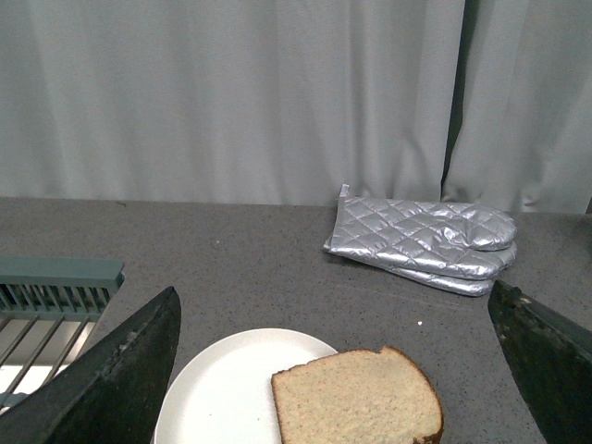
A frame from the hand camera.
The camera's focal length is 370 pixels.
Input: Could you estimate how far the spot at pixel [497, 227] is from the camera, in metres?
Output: 0.517 metres
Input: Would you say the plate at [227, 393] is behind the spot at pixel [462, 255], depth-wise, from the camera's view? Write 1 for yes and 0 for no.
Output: 0
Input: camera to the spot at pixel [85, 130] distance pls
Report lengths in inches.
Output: 22.5 inches
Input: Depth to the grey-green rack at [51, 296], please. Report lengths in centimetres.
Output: 49.6 centimetres
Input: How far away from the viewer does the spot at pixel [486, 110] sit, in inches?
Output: 20.8 inches
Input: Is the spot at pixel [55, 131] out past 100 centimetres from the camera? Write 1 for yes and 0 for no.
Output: 0
